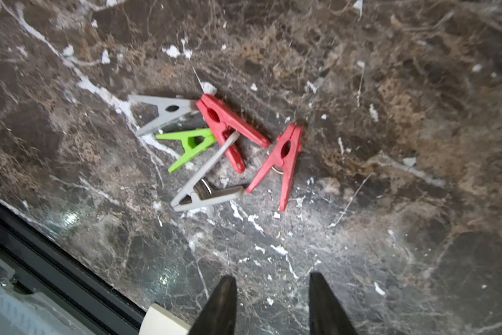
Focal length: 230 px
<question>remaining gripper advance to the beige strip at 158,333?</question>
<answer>2.3 inches</answer>
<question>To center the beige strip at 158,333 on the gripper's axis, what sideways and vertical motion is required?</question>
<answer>left 4.2 inches / down 5.8 inches</answer>
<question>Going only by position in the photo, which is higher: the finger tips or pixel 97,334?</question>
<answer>the finger tips</answer>
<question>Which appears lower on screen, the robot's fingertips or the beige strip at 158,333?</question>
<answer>the beige strip at 158,333</answer>
